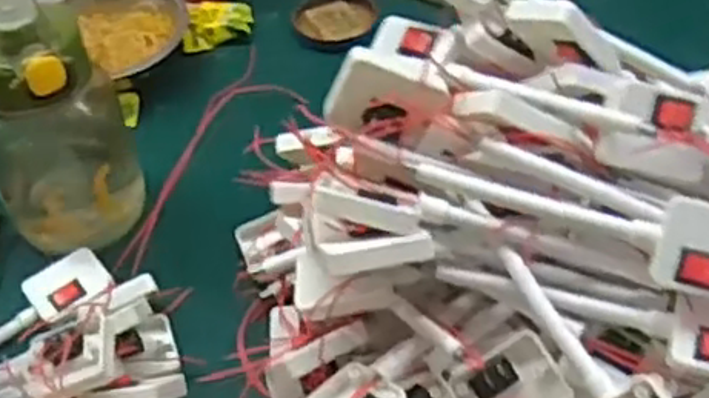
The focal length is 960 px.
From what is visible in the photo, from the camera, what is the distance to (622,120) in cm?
40.8

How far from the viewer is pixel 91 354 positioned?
0.475m

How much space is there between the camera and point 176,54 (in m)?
0.736

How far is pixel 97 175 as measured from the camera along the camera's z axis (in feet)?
1.891

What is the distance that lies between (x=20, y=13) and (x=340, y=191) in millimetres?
210

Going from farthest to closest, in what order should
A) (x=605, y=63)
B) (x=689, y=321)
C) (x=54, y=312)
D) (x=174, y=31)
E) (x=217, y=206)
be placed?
(x=174, y=31) > (x=217, y=206) > (x=54, y=312) > (x=605, y=63) > (x=689, y=321)

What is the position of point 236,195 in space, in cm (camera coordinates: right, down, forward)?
(-8.1, -0.2, 65.9)

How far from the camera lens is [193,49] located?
74.0 cm

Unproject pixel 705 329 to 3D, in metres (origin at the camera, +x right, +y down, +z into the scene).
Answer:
(0.145, 0.054, 0.404)

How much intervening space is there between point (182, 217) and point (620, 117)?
1.064 feet

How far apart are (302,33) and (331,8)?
3.3 cm

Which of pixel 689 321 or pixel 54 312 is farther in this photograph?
pixel 54 312

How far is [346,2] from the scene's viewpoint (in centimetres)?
76.3

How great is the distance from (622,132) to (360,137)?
112 millimetres

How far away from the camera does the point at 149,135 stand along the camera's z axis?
0.687 metres

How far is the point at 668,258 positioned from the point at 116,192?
0.344 m

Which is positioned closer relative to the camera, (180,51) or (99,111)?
(99,111)

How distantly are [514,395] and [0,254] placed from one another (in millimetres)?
353

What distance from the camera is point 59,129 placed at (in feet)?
1.893

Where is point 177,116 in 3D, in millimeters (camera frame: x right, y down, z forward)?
(-129, -61, 701)

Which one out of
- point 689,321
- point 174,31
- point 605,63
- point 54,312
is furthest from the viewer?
point 174,31

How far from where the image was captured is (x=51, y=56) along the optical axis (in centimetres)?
50.5

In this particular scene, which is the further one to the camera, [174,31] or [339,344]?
[174,31]
